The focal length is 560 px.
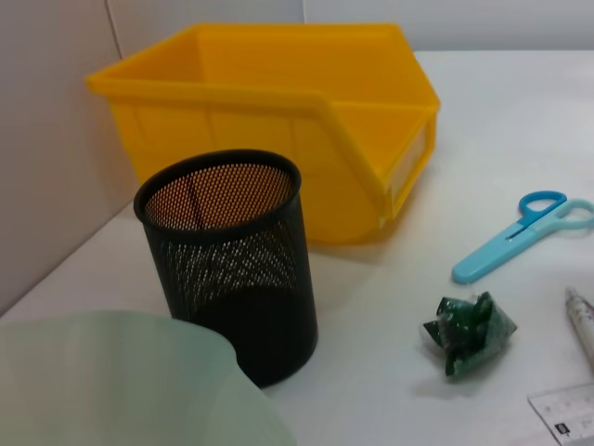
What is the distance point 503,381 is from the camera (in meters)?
0.29

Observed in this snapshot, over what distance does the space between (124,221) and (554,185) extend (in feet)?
1.12

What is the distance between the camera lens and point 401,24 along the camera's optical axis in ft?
2.48

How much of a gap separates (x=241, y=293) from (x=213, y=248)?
0.104 ft

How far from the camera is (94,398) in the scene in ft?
0.90

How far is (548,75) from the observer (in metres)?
0.62

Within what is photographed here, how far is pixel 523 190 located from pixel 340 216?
0.518 feet

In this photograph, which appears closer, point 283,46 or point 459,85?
point 283,46

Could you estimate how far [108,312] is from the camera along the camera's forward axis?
281 millimetres

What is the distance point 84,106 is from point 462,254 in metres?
0.30

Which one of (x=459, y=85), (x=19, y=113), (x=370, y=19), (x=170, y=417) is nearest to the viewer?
(x=170, y=417)

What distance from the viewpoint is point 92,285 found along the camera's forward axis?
1.313 feet

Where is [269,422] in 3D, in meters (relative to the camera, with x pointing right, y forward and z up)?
(-0.008, 0.225, -0.078)

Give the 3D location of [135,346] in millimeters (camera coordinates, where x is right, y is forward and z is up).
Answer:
(-74, 272, -58)

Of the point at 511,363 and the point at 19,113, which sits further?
the point at 19,113

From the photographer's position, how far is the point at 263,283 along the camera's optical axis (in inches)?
10.69

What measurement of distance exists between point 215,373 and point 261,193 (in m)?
0.11

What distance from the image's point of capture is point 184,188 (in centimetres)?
31.1

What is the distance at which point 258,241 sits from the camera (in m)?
0.25

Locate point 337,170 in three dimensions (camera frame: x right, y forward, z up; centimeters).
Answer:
(2.9, 35.3, 3.4)

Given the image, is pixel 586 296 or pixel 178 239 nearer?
pixel 178 239

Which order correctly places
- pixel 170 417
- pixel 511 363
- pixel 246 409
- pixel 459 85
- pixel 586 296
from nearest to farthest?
pixel 246 409 < pixel 170 417 < pixel 511 363 < pixel 586 296 < pixel 459 85

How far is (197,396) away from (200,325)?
39mm
